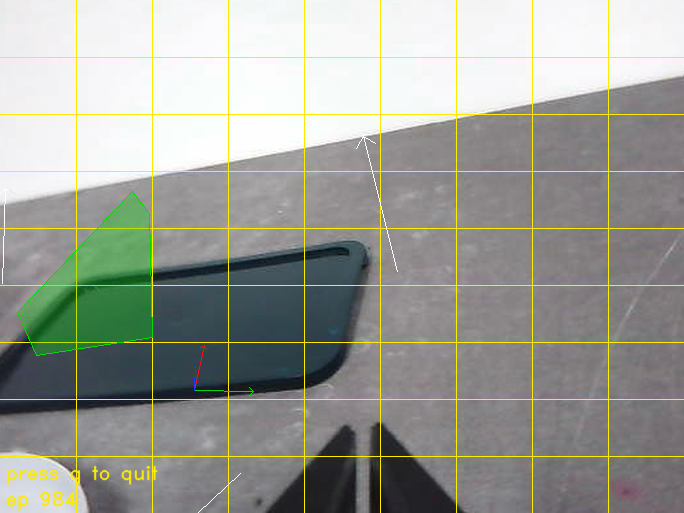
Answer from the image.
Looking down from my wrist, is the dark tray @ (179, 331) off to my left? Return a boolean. true
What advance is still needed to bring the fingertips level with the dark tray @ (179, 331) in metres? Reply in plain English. Counting only the direction the gripper points, the dark tray @ (179, 331) is ahead of the jaw tips by 0.276 meters.
